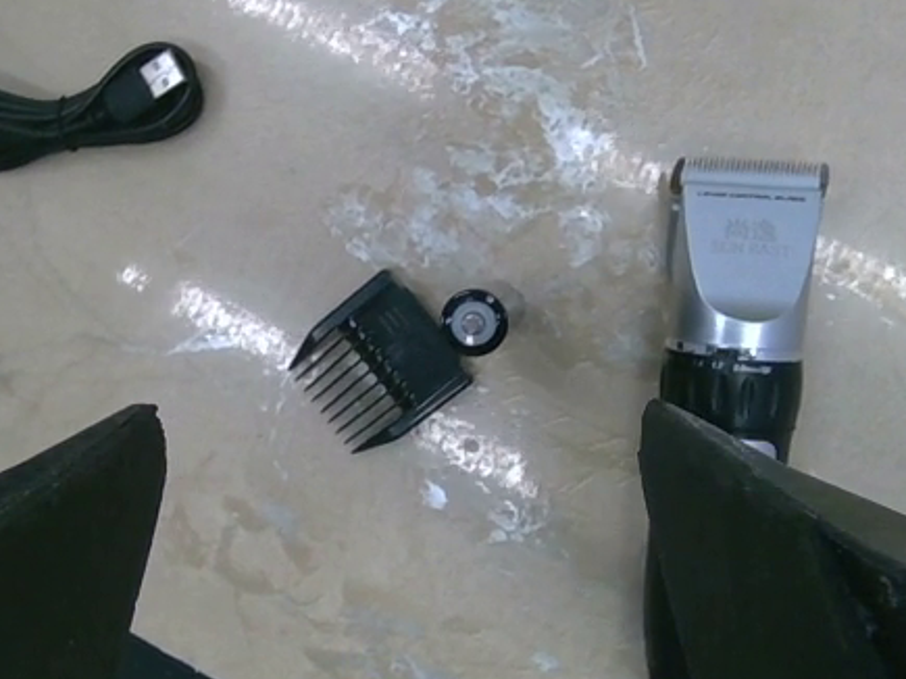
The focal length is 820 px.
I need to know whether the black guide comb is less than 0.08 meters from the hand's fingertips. no
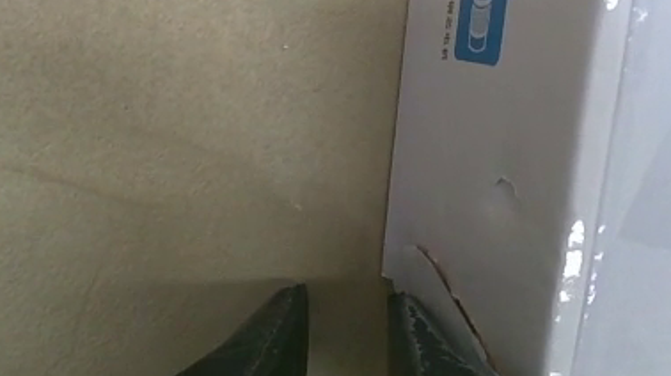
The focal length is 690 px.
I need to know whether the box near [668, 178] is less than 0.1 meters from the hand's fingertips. yes
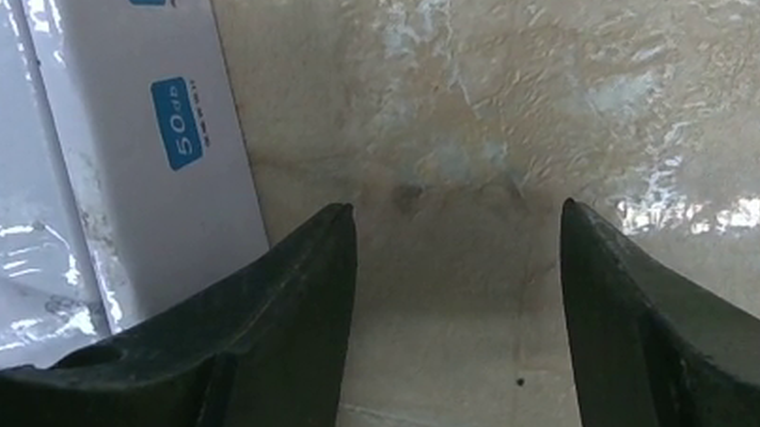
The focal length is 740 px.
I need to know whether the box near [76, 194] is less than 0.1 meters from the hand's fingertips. yes
